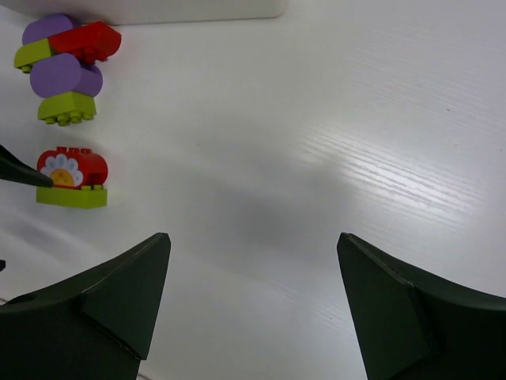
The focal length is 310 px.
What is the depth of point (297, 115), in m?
0.29
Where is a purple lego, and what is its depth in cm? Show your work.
Pixel: (58, 74)
Endpoints: (30, 76), (100, 74)
Size in pixels = √((100 − 30)² + (76 − 74)²) = 70 px
Actual size ≈ 6.9 cm
Distance from the camera = focal length × actual size ÷ size in pixels = 310 × 6.9 ÷ 70 = 30.6 cm
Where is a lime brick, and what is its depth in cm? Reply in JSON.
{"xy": [30, 53], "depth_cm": 31.6}
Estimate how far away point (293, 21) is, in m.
0.29
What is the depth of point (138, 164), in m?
0.33
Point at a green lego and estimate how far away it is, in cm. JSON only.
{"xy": [69, 107], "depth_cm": 31.1}
